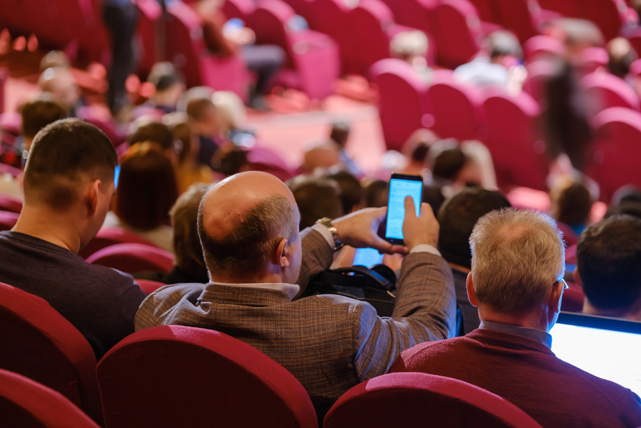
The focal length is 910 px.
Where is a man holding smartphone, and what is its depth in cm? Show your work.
Pixel: (286, 269)
Endpoints: (150, 294), (453, 317)
Size in pixels = √((453 - 150)² + (317 - 294)²) = 304 px
True size ≈ 61.9 cm
Depth = focal length × true size / size in pixels = 910 × 61.9 / 304 = 185.3 cm
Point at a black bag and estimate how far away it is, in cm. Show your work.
Pixel: (358, 285)
Endpoints: (310, 280), (395, 290)
Size in pixels = √((395 - 310)² + (290 - 280)²) = 86 px
True size ≈ 19.6 cm
Depth = focal length × true size / size in pixels = 910 × 19.6 / 86 = 207.4 cm
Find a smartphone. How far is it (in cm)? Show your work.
Pixel: (399, 204)
Endpoints: (390, 242), (409, 175)
Size in pixels = √((409 - 390)² + (242 - 175)²) = 70 px
True size ≈ 16.9 cm
Depth = focal length × true size / size in pixels = 910 × 16.9 / 70 = 219.7 cm
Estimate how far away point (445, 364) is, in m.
1.713
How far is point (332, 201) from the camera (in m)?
2.571
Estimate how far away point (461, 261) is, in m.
2.297
